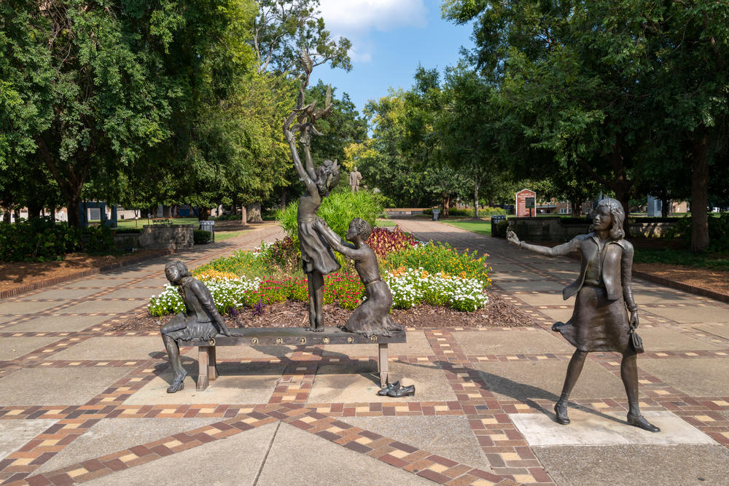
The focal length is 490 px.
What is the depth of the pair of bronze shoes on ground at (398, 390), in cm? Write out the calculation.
Endpoints: (377, 392), (415, 392)
Real size ≈ 39.5 cm
Apparent size = 415 - 377 = 38 px
Distance from the camera = focal length · real size / apparent size = 490 · 39.5 / 38 = 509.3 cm
